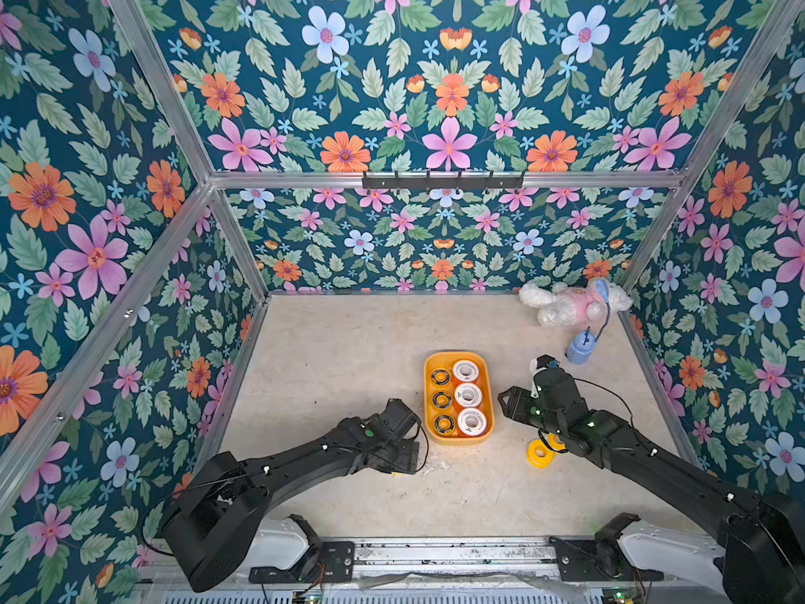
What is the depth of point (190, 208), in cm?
86.3
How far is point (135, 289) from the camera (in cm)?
69.8
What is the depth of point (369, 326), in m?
1.139
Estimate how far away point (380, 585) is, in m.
0.727
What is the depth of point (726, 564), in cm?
43.7
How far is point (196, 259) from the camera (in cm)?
93.7
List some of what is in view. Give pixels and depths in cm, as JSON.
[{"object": "white plush toy pink shirt", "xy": [558, 305], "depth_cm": 105.7}, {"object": "aluminium front rail", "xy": [379, 562], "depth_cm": 76.6}]
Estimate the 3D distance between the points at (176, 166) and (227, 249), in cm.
26.5
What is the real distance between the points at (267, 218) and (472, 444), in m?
0.816
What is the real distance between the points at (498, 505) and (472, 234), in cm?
71.4
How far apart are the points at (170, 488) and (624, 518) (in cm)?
94.2
